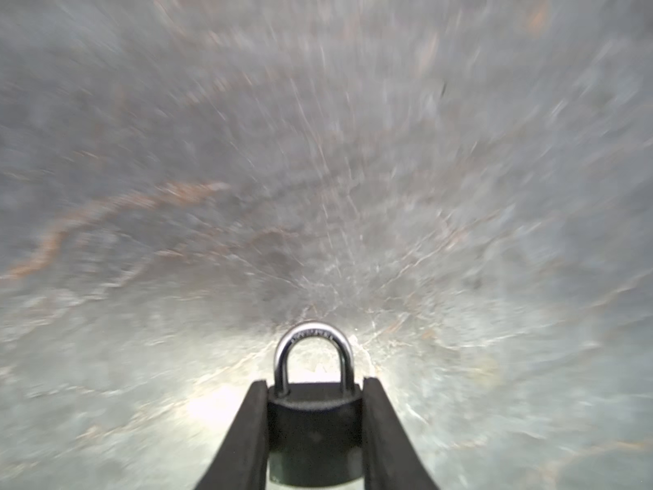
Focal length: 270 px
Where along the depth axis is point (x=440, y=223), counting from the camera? 17.4 cm
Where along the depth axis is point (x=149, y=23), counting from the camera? 14.8 cm
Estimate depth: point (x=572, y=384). 18.8 cm
